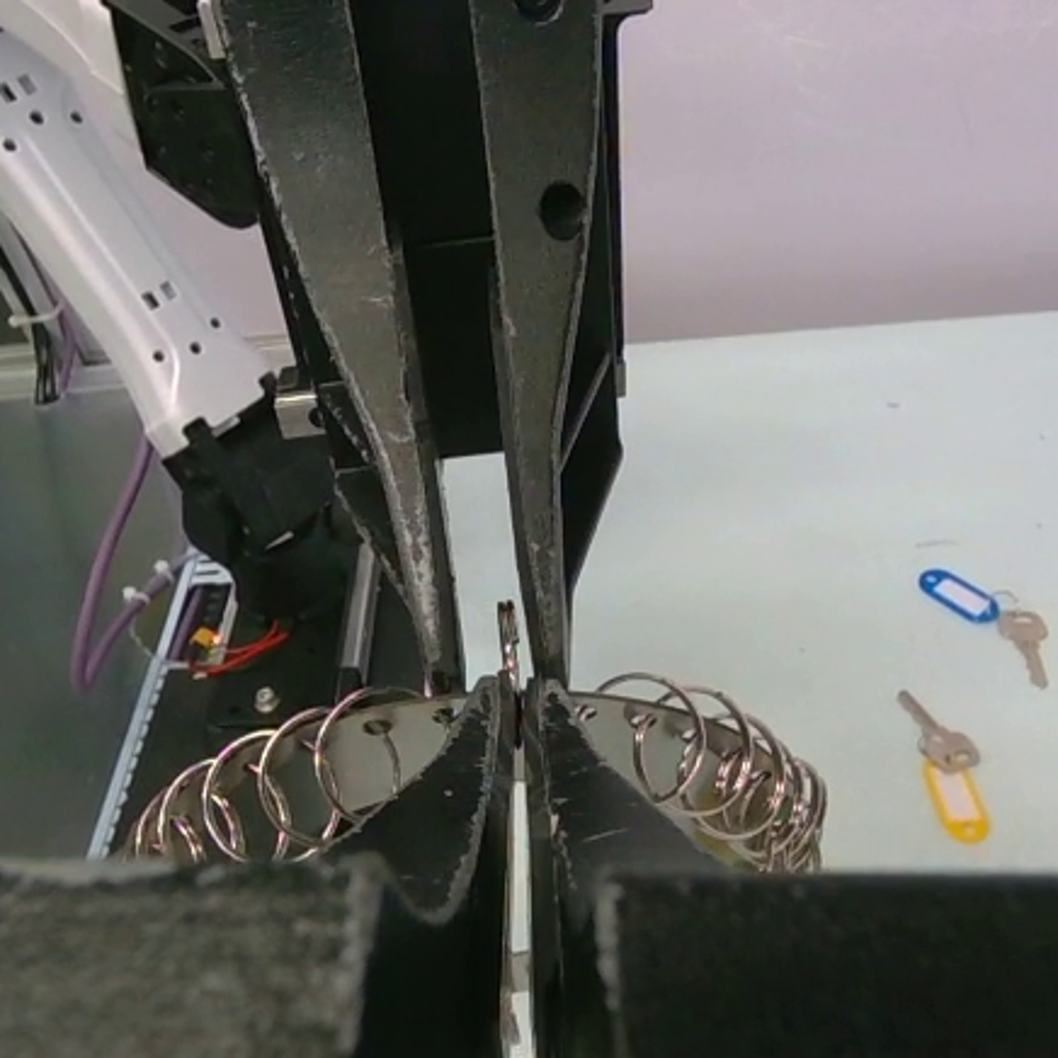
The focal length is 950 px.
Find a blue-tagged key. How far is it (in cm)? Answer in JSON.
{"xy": [947, 588], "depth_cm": 55.3}
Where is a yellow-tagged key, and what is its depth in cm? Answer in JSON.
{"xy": [952, 789], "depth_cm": 46.7}
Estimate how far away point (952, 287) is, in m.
0.763
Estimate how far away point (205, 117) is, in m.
0.270
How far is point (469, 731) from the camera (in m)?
0.116
